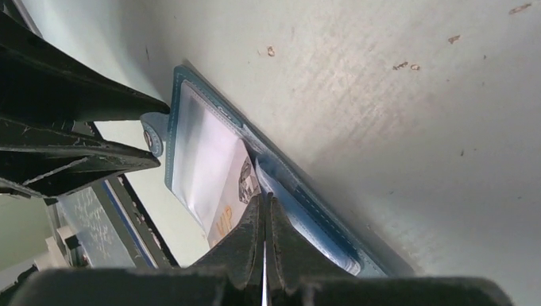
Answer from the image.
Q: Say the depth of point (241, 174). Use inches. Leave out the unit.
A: 6.9
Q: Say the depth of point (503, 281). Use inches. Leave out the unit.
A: 4.0
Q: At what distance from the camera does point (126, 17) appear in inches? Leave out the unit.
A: 9.0
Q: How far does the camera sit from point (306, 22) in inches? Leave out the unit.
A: 4.9
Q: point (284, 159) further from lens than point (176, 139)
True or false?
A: False.
